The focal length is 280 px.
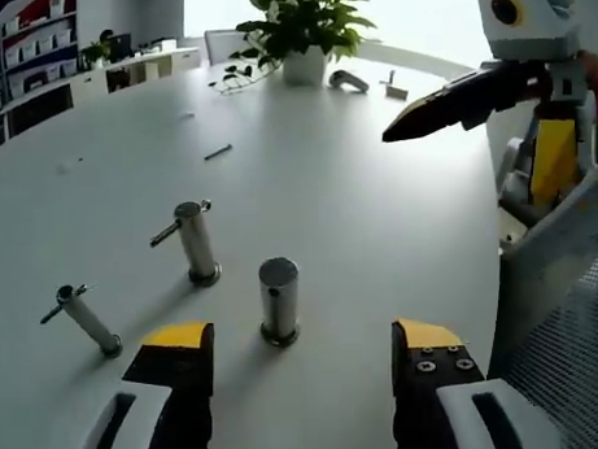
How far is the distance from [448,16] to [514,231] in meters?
1.70

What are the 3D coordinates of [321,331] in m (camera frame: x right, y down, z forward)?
(0.015, 0.074, 0.179)

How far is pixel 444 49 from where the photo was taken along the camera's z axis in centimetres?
166.1

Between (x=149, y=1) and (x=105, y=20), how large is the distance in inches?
33.62

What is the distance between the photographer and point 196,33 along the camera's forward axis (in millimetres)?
3004

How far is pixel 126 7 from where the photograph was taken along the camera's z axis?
297.7 centimetres

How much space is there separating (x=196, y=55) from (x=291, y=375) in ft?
11.01

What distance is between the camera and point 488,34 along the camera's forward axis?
0.448ft

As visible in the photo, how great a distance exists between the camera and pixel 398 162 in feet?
1.25

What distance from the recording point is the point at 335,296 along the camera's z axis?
20.2cm

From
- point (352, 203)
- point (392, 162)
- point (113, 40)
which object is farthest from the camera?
point (113, 40)

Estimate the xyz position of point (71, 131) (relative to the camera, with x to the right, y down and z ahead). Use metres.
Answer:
(-0.546, -0.209, 0.463)

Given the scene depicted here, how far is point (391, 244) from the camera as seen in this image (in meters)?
0.25

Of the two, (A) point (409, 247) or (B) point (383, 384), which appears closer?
(B) point (383, 384)

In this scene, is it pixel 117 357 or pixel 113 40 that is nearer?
pixel 117 357

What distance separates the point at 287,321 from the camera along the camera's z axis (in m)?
0.15

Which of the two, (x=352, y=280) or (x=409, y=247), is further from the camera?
(x=409, y=247)

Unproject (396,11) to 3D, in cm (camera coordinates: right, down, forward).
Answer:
(82.4, -176.1, 167.6)

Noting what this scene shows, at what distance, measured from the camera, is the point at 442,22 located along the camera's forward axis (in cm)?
152.7

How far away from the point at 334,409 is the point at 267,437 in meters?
0.04

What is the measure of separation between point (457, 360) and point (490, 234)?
0.846 feet

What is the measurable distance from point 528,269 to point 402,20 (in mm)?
2382

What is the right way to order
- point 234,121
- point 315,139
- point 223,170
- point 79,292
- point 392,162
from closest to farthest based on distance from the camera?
point 79,292 → point 223,170 → point 392,162 → point 315,139 → point 234,121
